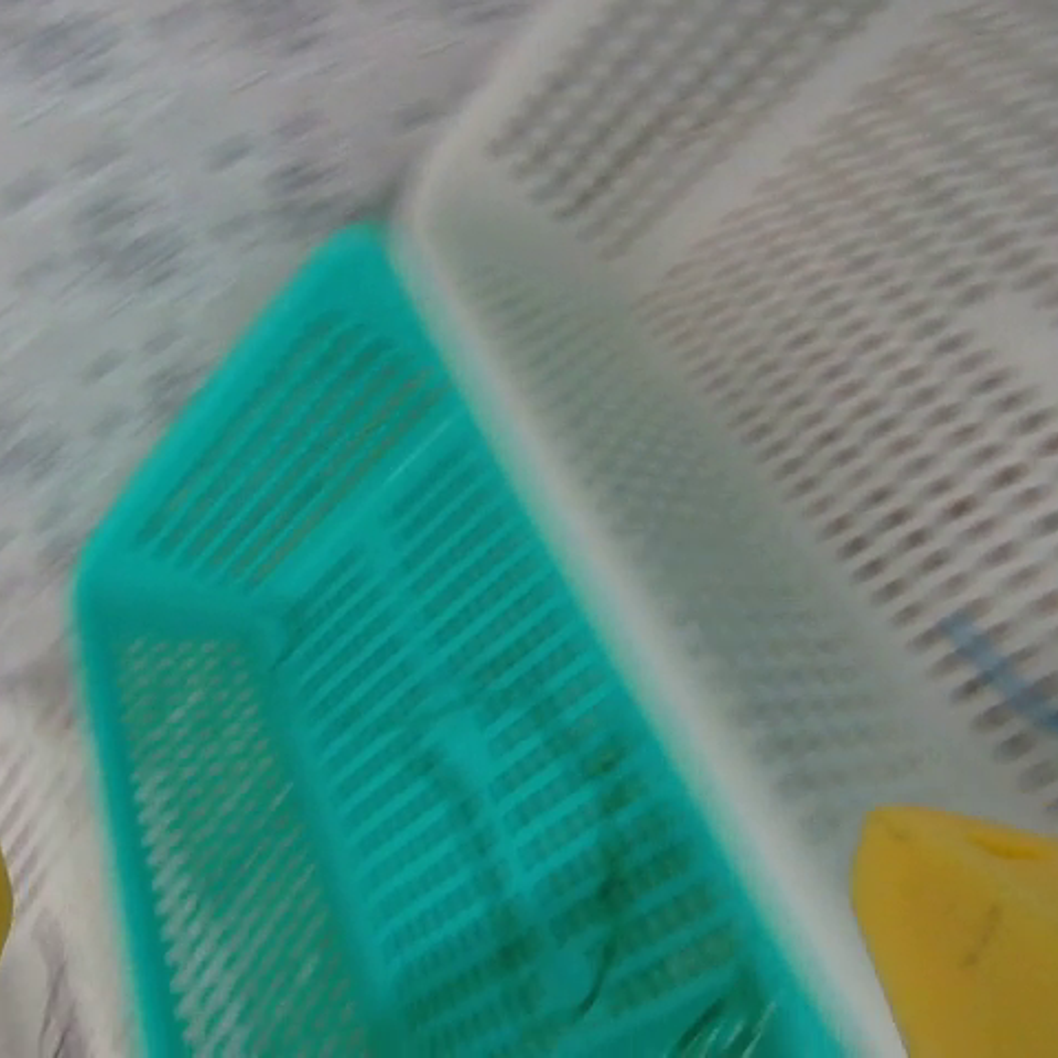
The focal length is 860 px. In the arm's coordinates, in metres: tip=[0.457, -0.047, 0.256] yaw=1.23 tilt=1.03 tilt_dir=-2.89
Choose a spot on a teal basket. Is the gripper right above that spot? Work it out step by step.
Teal basket: pixel (408, 832)
Spot straight below the gripper: (963, 838)
Offset right in the picture ≈ -0.226 m
Offset up in the picture ≈ 0.008 m
Picture right, in the arm's axes = (cos(yaw), sin(yaw)) = (cos(1.23), sin(1.23)) = (0.334, 0.942)
Picture up, in the arm's axes = (-sin(yaw), cos(yaw)) = (-0.942, 0.334)
Move = offset right × picture right + offset up × picture up = -0.226 × (0.334, 0.942) + 0.008 × (-0.942, 0.334) = (-0.083, -0.210) m
Goal = tip + move = (0.457, -0.047) + (-0.083, -0.210) = (0.374, -0.257) m
Length of the move = √((-0.083)² + (-0.210)²) = 0.226 m
Lined up (within 0.02 m)? 0.226 ≥ 0.02, so no
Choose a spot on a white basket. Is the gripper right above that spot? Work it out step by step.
White basket: pixel (765, 265)
Spot straight below the gripper: (963, 838)
Offset right in the picture ≈ -0.023 m
Offset up in the picture ≈ 0.215 m
Picture right, in the arm's axes = (cos(yaw), sin(yaw)) = (cos(1.23), sin(1.23)) = (0.334, 0.942)
Picture up, in the arm's axes = (-sin(yaw), cos(yaw)) = (-0.942, 0.334)
Move = offset right × picture right + offset up × picture up = -0.023 × (0.334, 0.942) + 0.215 × (-0.942, 0.334) = (-0.210, 0.050) m
Goal = tip + move = (0.457, -0.047) + (-0.210, 0.050) = (0.247, 0.003) m
Length of the move = √((-0.210)² + 0.050²) = 0.216 m
Lined up (within 0.02 m)? 0.216 ≥ 0.02, so no
